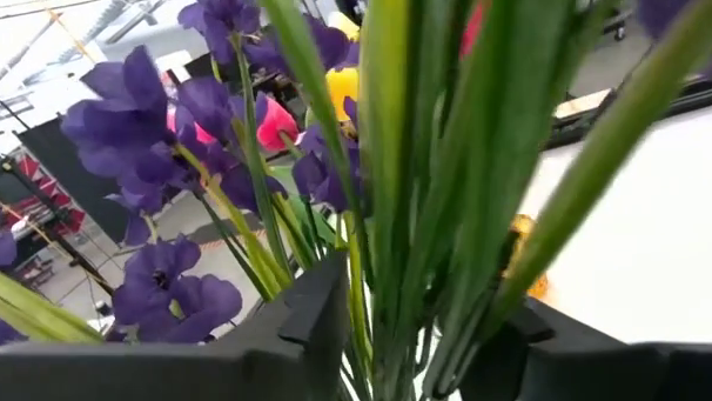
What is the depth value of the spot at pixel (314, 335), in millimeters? 63
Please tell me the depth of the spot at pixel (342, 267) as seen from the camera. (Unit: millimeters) 91
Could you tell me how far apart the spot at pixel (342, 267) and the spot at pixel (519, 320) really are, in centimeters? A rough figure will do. 4
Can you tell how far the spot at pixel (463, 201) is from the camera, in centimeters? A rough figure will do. 7
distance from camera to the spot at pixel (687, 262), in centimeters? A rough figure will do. 36
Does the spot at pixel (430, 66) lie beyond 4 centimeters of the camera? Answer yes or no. Yes
